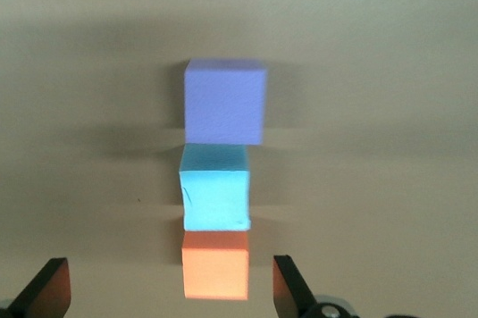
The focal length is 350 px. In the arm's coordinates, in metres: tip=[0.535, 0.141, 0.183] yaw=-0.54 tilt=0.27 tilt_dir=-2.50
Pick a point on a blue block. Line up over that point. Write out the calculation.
Blue block: pixel (214, 172)
Going straight down, the gripper lands at: (200, 130)
Error right in the image ≈ 0.015 m
Error up in the image ≈ -0.014 m
Image right, in the arm's axes = (cos(yaw), sin(yaw)) = (cos(-0.54), sin(-0.54)) = (0.858, -0.514)
Image up, in the arm's axes = (-sin(yaw), cos(yaw)) = (0.514, 0.858)
Move = error right · image right + error up · image up = 0.015 · (0.858, -0.514) + (-0.014) · (0.514, 0.858) = (0.006, -0.020) m
New position = tip + move = (0.535, 0.141) + (0.006, -0.020) = (0.541, 0.121) m
Distance to move = √(0.006² + (-0.020)²) = 0.021 m
Already lined up (within 0.02 m)? 0.021 ≥ 0.02, so no
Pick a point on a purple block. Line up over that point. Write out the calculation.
Purple block: pixel (224, 89)
Going straight down, the gripper lands at: (200, 130)
Error right in the image ≈ 0.023 m
Error up in the image ≈ 0.056 m
Image right, in the arm's axes = (cos(yaw), sin(yaw)) = (cos(-0.54), sin(-0.54)) = (0.858, -0.514)
Image up, in the arm's axes = (-sin(yaw), cos(yaw)) = (0.514, 0.858)
Move = error right · image right + error up · image up = 0.023 · (0.858, -0.514) + 0.056 · (0.514, 0.858) = (0.049, 0.036) m
New position = tip + move = (0.535, 0.141) + (0.049, 0.036) = (0.584, 0.177) m
Distance to move = √(0.049² + 0.036²) = 0.061 m
Already lined up (within 0.02 m)? 0.061 ≥ 0.02, so no
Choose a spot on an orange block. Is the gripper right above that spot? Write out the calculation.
Orange block: pixel (214, 255)
Going straight down, the gripper lands at: (200, 130)
Error right in the image ≈ 0.016 m
Error up in the image ≈ -0.103 m
Image right, in the arm's axes = (cos(yaw), sin(yaw)) = (cos(-0.54), sin(-0.54)) = (0.858, -0.514)
Image up, in the arm's axes = (-sin(yaw), cos(yaw)) = (0.514, 0.858)
Move = error right · image right + error up · image up = 0.016 · (0.858, -0.514) + (-0.103) · (0.514, 0.858) = (-0.039, -0.097) m
New position = tip + move = (0.535, 0.141) + (-0.039, -0.097) = (0.496, 0.044) m
Distance to move = √((-0.039)² + (-0.097)²) = 0.105 m
Lined up (within 0.02 m)? 0.105 ≥ 0.02, so no
